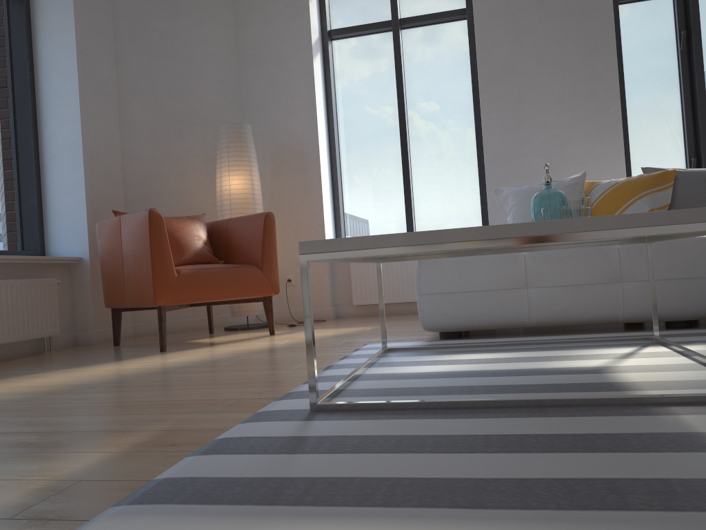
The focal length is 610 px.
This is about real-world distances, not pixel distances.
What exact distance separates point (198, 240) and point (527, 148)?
2.52m

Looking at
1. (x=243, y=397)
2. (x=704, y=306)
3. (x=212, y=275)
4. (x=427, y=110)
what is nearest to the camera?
(x=243, y=397)

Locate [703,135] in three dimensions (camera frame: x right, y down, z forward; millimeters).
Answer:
(2674, -986, 4663)

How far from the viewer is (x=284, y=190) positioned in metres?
5.04

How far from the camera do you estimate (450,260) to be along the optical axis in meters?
2.94

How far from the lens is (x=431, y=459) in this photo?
1.09m

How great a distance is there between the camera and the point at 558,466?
39.7 inches

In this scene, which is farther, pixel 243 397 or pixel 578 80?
pixel 578 80

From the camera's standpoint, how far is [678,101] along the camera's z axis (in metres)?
4.82

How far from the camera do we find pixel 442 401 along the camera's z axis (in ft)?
4.86

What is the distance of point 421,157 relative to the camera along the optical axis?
17.3 ft

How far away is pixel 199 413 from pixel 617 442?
3.53 feet

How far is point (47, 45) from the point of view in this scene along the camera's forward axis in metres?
4.21

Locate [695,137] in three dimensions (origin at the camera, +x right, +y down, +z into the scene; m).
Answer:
(2.67, -0.99, 4.77)

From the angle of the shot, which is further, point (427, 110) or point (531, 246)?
point (427, 110)

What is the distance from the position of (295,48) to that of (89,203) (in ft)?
6.81

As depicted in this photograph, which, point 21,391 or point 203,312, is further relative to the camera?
point 203,312

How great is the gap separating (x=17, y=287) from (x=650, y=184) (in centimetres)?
363

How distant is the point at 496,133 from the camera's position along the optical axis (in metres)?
4.67

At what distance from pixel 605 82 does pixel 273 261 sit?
2773 mm

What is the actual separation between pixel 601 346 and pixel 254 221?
2.33m

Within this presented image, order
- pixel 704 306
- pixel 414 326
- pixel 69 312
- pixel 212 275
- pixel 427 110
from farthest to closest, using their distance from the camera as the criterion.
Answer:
1. pixel 427 110
2. pixel 69 312
3. pixel 414 326
4. pixel 212 275
5. pixel 704 306

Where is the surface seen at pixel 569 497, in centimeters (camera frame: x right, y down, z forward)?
(31, 33, 87)
